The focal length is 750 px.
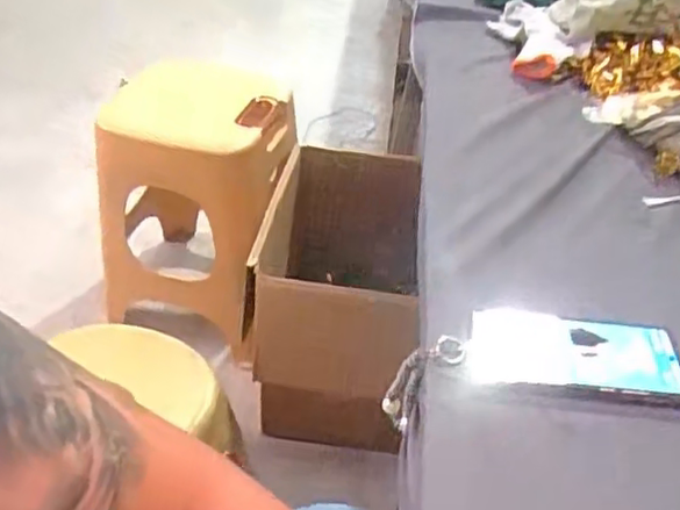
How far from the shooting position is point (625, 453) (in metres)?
0.55

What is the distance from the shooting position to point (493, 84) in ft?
3.75

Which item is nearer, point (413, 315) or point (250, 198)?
point (413, 315)

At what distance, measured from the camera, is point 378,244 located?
57.31 inches

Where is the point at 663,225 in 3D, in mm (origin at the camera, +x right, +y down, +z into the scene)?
(345, -31, 786)

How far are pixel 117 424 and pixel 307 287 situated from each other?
2.846 ft

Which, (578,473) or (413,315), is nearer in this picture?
(578,473)

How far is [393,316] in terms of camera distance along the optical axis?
3.748 ft

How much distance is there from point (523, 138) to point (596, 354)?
0.44 meters

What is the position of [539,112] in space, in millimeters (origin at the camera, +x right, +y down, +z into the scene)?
(267, -191, 992)

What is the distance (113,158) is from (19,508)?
50.35 inches

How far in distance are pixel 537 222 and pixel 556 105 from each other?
0.964ft

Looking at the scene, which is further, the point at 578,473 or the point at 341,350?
the point at 341,350

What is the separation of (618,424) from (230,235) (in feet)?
3.11

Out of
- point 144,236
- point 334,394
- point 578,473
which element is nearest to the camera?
point 578,473

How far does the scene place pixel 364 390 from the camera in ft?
4.03

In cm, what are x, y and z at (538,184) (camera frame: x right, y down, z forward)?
(22.9, -8.2, 85.7)

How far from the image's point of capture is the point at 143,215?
1900 millimetres

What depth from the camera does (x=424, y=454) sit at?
0.60 metres

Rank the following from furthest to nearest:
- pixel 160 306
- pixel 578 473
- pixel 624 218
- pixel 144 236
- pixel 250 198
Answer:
pixel 144 236
pixel 160 306
pixel 250 198
pixel 624 218
pixel 578 473

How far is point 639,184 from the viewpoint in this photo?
2.791 feet

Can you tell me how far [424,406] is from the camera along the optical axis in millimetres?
580

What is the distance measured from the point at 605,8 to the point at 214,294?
34.14 inches
